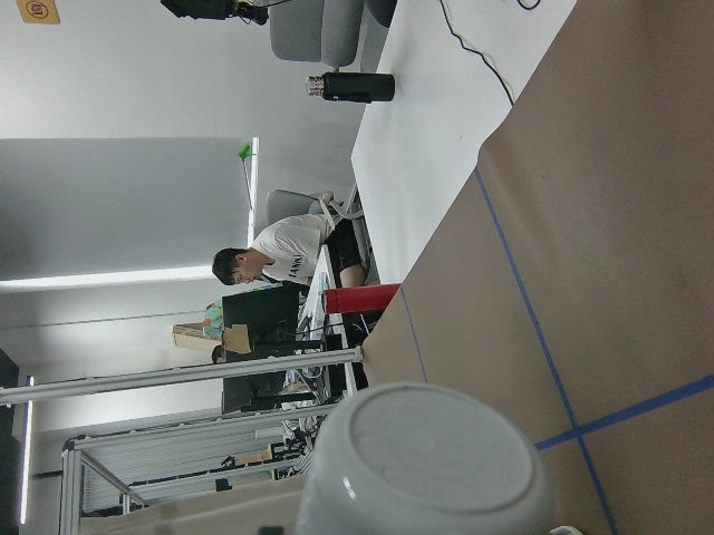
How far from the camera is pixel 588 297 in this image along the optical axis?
1.883 feet

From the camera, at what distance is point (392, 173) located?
1.407 meters

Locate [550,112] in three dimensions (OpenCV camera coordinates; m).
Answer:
(0.228, -0.182, 0.611)

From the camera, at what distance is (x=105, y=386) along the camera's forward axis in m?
1.256

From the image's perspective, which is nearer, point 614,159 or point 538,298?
point 614,159

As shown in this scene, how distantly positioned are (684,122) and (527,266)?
27.3 centimetres

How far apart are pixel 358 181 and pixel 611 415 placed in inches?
49.44

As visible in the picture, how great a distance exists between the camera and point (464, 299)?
0.854 metres

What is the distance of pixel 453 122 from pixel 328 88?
1.301ft

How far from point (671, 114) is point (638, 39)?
0.083 metres

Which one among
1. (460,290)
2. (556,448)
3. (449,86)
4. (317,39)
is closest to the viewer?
(556,448)

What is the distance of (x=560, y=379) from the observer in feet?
2.074

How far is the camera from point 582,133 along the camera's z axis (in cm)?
56.2

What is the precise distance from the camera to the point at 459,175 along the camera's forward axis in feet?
3.456

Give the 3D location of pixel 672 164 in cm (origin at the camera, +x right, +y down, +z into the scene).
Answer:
(28.0, -9.1, 45.9)

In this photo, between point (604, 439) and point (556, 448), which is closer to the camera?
point (604, 439)

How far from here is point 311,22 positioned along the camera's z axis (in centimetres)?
243.9

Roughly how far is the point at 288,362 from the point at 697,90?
1122 millimetres

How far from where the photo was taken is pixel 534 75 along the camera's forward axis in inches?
24.90

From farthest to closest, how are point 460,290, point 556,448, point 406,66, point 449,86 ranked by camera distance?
point 406,66, point 449,86, point 460,290, point 556,448

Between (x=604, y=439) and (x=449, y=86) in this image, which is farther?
(x=449, y=86)

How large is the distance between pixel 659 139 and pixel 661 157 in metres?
0.016

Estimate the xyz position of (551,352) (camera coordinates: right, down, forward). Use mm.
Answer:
(241, 109, 644)
